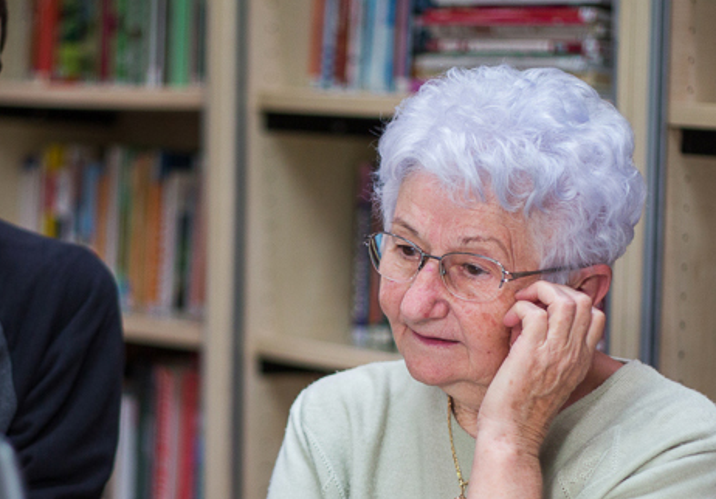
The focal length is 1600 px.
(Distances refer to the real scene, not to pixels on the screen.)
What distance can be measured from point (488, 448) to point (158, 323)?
151 cm

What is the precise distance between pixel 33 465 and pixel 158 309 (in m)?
1.24

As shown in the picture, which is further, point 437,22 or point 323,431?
point 437,22

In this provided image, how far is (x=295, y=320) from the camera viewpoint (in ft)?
8.80

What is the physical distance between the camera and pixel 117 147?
303 cm

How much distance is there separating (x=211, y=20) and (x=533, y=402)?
1396mm

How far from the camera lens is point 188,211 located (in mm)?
2897

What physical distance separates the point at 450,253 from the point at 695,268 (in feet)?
2.34

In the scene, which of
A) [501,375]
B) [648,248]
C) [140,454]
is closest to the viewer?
[501,375]

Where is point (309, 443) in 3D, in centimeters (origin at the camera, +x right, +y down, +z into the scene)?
(-5, 19, 152)

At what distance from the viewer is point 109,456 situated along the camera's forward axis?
1.78 meters

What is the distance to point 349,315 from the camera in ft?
8.94

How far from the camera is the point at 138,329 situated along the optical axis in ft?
9.22

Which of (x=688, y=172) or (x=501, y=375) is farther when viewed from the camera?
(x=688, y=172)

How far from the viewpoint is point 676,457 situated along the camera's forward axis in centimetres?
138

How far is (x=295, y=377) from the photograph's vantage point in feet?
8.78

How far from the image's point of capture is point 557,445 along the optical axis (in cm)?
145

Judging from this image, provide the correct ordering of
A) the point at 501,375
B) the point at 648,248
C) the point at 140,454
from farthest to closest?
the point at 140,454 > the point at 648,248 > the point at 501,375

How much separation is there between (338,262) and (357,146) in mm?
198

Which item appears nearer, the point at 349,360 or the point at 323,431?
the point at 323,431

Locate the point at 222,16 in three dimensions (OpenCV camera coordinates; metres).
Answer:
(-0.22, -0.37, 2.61)

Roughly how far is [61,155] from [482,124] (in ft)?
5.99

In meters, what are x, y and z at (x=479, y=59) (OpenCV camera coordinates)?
(0.18, -0.28, 2.45)
